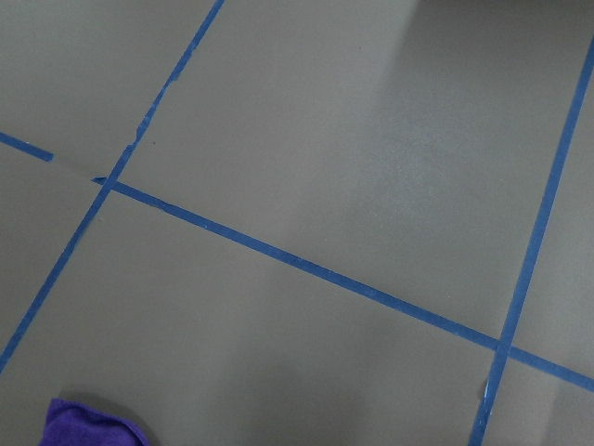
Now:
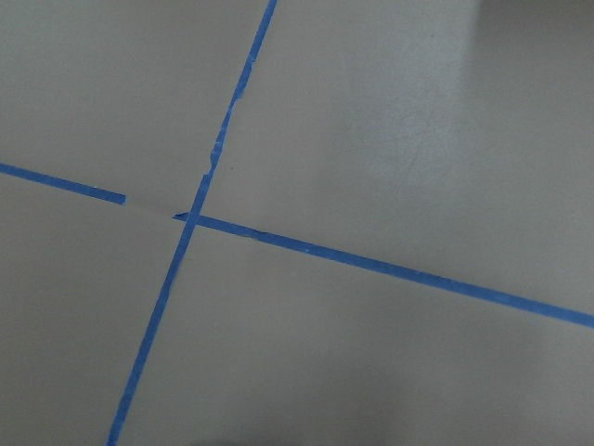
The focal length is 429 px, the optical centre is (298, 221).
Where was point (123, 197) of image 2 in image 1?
[51, 155]
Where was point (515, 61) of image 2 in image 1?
[429, 80]
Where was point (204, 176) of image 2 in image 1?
[128, 146]
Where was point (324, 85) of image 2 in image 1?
[252, 78]
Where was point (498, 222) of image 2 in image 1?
[383, 224]
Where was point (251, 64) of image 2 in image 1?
[191, 51]
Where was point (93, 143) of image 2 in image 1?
[34, 103]
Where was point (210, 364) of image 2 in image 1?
[97, 317]
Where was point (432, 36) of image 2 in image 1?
[359, 47]
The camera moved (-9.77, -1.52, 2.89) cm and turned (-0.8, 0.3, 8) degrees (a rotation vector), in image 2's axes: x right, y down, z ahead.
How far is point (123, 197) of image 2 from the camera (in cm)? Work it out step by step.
In image 1: (51, 155)
Lens distortion: small
With the camera's turn undone = (51, 155) rotated by (0.8, -0.3, -8) degrees = (40, 184)
Parallax in x = 40 - 123 = -83 px
Pixels from centre = 40 - 298 = -258 px
Depth = (focal length * move right - pixels from centre * move ahead) / parallax = (429 * (-9.77) - (-258) * 2.89) / (-83) = (-4191.33 - (-745.62)) / (-83) = -3445.71 / (-83) = 41.5 cm
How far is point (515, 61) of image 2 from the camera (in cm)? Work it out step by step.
In image 1: (429, 80)
Lens distortion: small
With the camera's turn undone = (429, 80) rotated by (0.8, -0.3, -8) degrees = (406, 57)
Parallax in x = 406 - 515 = -109 px
Pixels from centre = 406 - 298 = 108 px
Depth = (focal length * move right - pixels from centre * move ahead) / parallax = (429 * (-9.77) - 108 * 2.89) / (-109) = (-4191.33 - 312.12) / (-109) = -4503.45 / (-109) = 41.3 cm
